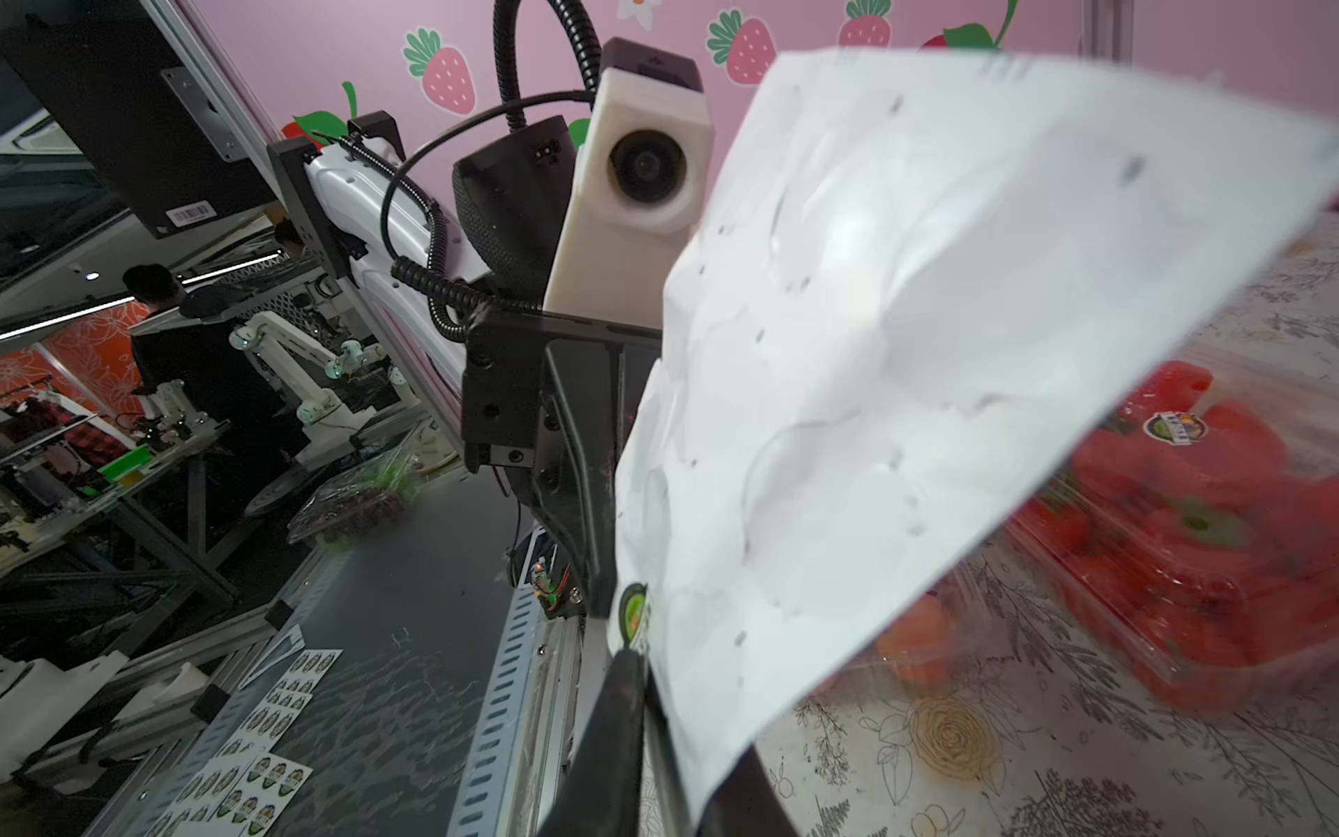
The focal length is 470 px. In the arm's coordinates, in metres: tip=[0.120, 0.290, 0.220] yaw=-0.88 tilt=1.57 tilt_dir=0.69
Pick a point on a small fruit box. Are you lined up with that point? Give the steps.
Small fruit box: at (1178, 536)
Spot straight below the gripper: (664, 677)
Gap right in the picture ≈ 0.201 m
Gap up in the picture ≈ 0.110 m
Picture right, in the arm's axes = (cos(yaw), sin(yaw)) = (cos(-0.88), sin(-0.88)) = (0.637, -0.771)
Picture up, in the arm's axes = (-sin(yaw), cos(yaw)) = (0.771, 0.637)
Move = gap right × picture right + gap up × picture up = 0.201 × (0.637, -0.771) + 0.110 × (0.771, 0.637) = (0.213, -0.085) m
Goal = tip + move = (0.120, 0.290) + (0.213, -0.085) = (0.333, 0.205) m
Length of the move = √(0.213² + (-0.085)²) = 0.229 m
Lined up (within 0.02 m)? 0.229 ≥ 0.02, so no
